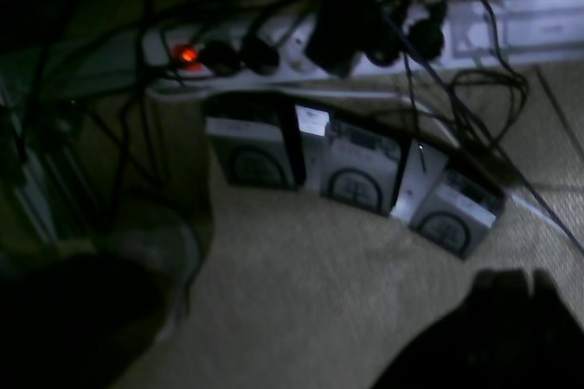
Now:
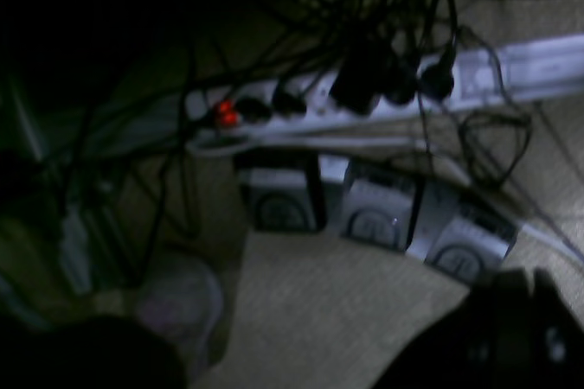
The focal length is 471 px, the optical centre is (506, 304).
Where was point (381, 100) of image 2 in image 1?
[363, 58]
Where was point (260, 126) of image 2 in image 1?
[229, 76]
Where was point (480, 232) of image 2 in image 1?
[467, 200]
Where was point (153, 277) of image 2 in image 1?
[121, 226]
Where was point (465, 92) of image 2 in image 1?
[457, 51]
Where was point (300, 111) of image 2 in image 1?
[273, 63]
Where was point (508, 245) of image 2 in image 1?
[495, 216]
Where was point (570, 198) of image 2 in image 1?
[564, 167]
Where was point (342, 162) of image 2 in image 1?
[321, 116]
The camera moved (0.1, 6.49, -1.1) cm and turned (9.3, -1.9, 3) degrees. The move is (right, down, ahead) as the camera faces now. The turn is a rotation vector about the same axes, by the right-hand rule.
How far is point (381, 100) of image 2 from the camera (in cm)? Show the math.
In image 1: (363, 58)
Lens distortion: small
With the camera's turn undone = (363, 58) rotated by (-9.3, 1.9, -3) degrees = (379, 157)
Shift in y = 157 - 100 = 57 px
Pixels from centre = 157 - 304 = -147 px
Depth = (focal length * move down - pixels from centre * move ahead) / shift = (471 * 6.49 - (-147) * (-1.1)) / 57 = (3056.79 - 161.7) / 57 = 2895.09 / 57 = 50.8 cm
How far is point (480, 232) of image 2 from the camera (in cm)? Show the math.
In image 1: (467, 200)
Lens distortion: small
With the camera's turn undone = (467, 200) rotated by (-9.3, 1.9, -3) degrees = (480, 280)
Shift in y = 280 - 232 = 48 px
Pixels from centre = 280 - 304 = -24 px
Depth = (focal length * move down - pixels from centre * move ahead) / shift = (471 * 6.49 - (-24) * (-1.1)) / 48 = (3056.79 - 26.4) / 48 = 3030.39 / 48 = 63.1 cm
